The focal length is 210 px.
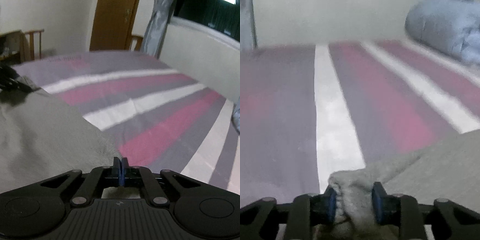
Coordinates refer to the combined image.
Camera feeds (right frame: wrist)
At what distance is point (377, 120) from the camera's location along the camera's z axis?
12.03 inches

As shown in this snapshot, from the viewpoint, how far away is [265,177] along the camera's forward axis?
0.199 meters

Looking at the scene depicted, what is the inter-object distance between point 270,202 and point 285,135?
0.191m

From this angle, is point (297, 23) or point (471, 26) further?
point (297, 23)

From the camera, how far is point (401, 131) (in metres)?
0.280

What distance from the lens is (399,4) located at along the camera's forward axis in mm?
1344

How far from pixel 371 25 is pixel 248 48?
85.7 centimetres

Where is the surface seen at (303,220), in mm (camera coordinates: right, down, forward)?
(-23, 40, 73)

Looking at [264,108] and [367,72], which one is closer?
[264,108]

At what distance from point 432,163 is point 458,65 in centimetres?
53.0

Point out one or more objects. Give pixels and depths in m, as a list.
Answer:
- striped bed sheet (251, 130): 0.273 m
- folded light-blue duvet (471, 34): 0.621 m

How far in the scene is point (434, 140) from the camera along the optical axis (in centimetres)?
26.2

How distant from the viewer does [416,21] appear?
2.863ft

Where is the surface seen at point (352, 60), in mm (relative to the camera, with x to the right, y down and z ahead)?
(-21, -180, 603)

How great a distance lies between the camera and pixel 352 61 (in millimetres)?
603

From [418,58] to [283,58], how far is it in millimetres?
455

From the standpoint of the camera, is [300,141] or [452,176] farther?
[300,141]

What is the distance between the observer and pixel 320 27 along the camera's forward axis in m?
1.295
